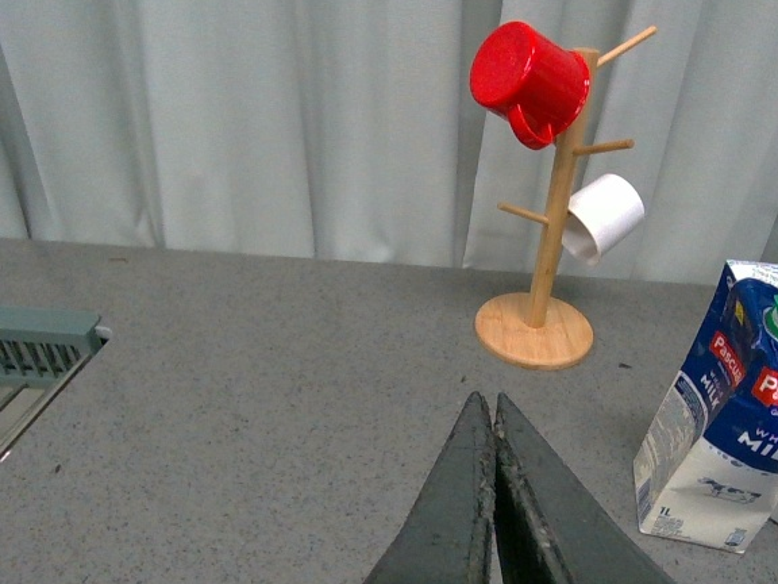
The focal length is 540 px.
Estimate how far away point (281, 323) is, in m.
0.594
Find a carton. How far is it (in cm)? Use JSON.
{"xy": [766, 358], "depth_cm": 29.2}
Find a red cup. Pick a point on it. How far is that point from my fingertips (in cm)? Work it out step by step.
Where the fingertips would meet: at (486, 412), depth ≈ 10.2 cm
Red cup: at (527, 79), depth ≈ 38.8 cm
Forward = object depth − fingertip depth = 38.8 − 10.2 = 28.6 cm
Right of the fingertips ≈ 5.9 cm
Down from the fingertips ≈ -18.8 cm
Distance = √(forward² + right² + down²) = √(28.6² + 5.9² + (-18.8)²) = 34.7 cm
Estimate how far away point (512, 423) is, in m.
0.089
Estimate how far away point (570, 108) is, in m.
0.420
